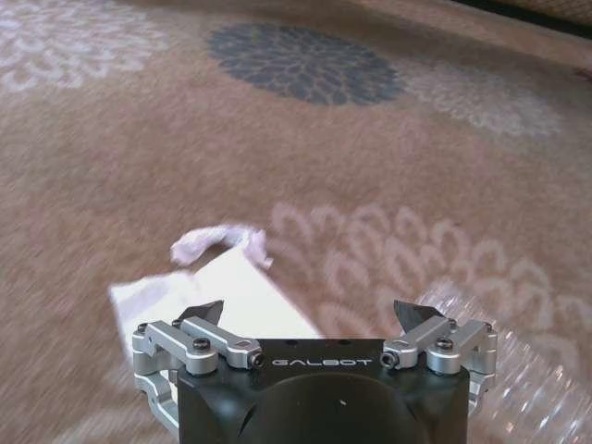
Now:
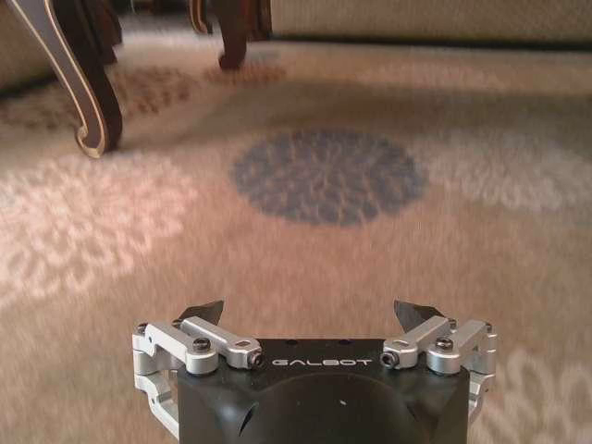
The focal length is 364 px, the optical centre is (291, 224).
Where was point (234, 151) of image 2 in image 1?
[216, 25]
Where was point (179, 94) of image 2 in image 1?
out of view
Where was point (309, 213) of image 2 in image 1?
[279, 86]
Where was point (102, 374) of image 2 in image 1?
[25, 156]
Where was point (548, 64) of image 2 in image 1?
[546, 38]
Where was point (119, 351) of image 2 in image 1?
[49, 144]
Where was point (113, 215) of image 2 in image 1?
[70, 42]
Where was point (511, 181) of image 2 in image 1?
[482, 109]
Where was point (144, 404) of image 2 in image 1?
[65, 186]
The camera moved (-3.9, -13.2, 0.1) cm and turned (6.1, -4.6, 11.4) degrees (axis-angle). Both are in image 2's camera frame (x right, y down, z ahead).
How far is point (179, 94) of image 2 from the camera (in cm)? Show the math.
Same point in image 1: out of view, so can't triangulate
Depth by eye ≈ 106.7 cm
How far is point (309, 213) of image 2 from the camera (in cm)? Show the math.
Same point in image 1: (279, 86)
Lens distortion: small
With the camera's turn undone = (279, 86) rotated by (-6.1, 4.6, -11.4) degrees = (286, 131)
Disparity in y = 131 − 213 = -82 px
Pixels from centre = 131 − 224 = -93 px
Depth = (focal length × move down − pixels from centre × move ahead) ÷ disparity = (364 × (-13.2) − (-93) × 0.1) ÷ (-82) = (-4804.8 − (-9.3)) ÷ (-82) = -4795.5 ÷ (-82) = 58.5 cm
